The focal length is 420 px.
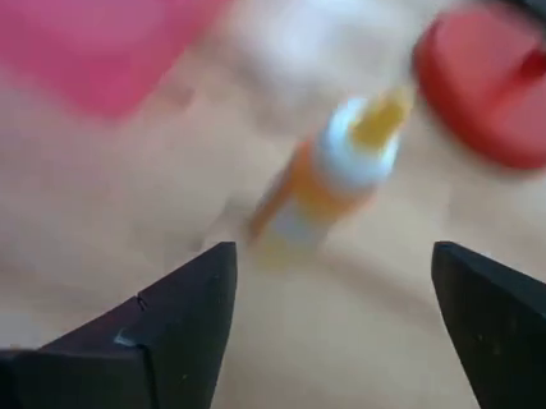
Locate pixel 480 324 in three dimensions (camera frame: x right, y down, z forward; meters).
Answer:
(0.044, 0.026, 0.086)

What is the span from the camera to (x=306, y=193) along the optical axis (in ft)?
0.555

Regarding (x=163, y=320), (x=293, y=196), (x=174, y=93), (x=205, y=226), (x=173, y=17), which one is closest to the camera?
(x=163, y=320)

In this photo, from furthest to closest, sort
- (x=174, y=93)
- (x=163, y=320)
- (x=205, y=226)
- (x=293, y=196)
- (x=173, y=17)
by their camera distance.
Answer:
(x=173, y=17), (x=174, y=93), (x=205, y=226), (x=293, y=196), (x=163, y=320)

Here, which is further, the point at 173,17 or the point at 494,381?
the point at 173,17

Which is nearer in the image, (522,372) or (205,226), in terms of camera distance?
(522,372)

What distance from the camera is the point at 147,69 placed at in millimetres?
239

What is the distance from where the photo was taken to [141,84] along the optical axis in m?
0.234

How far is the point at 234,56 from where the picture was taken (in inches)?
10.21

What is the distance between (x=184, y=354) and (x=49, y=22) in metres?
0.230

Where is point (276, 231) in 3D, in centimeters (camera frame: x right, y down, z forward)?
(0.2, 1.4, 21.5)

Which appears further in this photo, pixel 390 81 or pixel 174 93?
pixel 390 81

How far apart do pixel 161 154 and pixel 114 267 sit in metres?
0.063

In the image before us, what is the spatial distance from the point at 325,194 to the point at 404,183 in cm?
11.6

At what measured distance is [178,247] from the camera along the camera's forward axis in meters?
0.205

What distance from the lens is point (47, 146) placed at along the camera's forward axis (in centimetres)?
20.7

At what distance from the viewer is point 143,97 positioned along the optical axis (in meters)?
0.231

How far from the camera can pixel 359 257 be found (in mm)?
230

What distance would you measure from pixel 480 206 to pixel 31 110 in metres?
0.268

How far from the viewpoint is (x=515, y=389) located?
0.075 m

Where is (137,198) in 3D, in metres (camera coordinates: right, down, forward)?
(-0.066, -0.003, 0.209)

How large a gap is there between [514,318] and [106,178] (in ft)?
0.613

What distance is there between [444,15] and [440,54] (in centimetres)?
4.1
